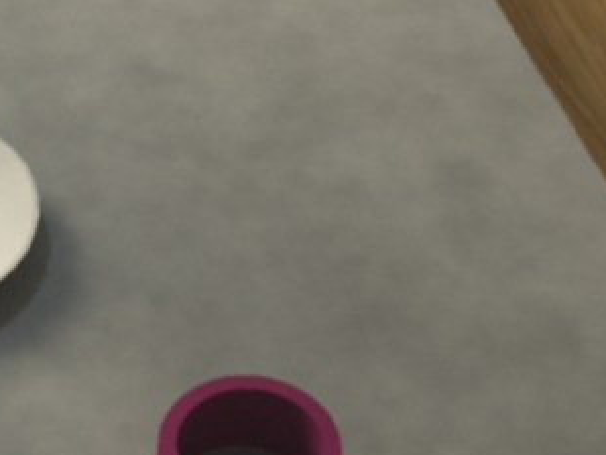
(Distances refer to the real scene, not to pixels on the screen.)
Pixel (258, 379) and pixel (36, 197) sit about nineteen centimetres from each other.
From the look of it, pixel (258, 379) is one hundred twenty-one centimetres from the camera.
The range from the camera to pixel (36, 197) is one hundred thirty-two centimetres.
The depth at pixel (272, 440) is one hundred twenty-three centimetres.
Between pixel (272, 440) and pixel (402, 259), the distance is seventeen centimetres.
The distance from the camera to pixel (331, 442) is one hundred eighteen centimetres.
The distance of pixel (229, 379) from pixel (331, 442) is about seven centimetres.
